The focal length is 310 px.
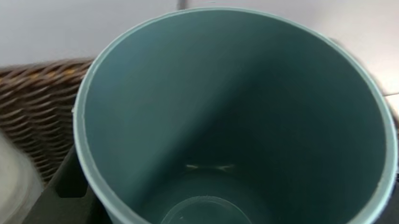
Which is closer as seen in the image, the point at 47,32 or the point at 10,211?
the point at 10,211

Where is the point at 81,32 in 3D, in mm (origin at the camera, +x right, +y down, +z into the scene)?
(-68, -46, 173)

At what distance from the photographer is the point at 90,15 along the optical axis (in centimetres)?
16.4

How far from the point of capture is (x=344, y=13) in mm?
213

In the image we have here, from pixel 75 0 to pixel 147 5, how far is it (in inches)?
1.49

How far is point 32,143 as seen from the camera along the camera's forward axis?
209mm

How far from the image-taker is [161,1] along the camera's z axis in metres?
0.17

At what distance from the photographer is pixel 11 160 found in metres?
0.12

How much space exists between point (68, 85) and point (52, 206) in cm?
11.2

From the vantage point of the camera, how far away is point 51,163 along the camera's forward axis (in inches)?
9.13

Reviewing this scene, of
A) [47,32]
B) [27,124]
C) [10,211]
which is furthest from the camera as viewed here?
[27,124]

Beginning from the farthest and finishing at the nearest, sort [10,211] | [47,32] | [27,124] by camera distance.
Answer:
[27,124], [47,32], [10,211]

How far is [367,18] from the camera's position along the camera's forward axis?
22.2cm

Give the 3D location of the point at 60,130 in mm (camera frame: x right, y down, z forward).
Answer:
(-97, 13, 207)

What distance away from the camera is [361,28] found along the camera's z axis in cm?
23.1

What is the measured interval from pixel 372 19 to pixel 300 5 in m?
0.07

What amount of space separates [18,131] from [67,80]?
5.6cm

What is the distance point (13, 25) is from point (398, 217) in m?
0.18

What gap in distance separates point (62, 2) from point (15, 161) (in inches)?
3.34

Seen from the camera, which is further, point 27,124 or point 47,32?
point 27,124

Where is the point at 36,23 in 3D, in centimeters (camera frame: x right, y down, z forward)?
(-8.8, -4.8, 16.0)

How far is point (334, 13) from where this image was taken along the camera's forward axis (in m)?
0.21
